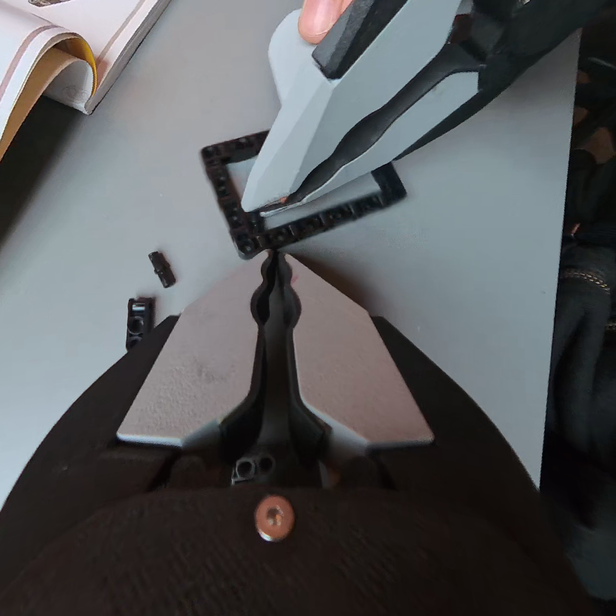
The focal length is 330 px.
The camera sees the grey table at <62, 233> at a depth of 13.2cm.
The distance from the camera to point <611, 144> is 98.5cm.
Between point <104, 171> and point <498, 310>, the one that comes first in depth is point <104, 171>.
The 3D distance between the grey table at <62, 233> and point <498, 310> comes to 20.7cm.
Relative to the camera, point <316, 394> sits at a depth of 7.5cm.
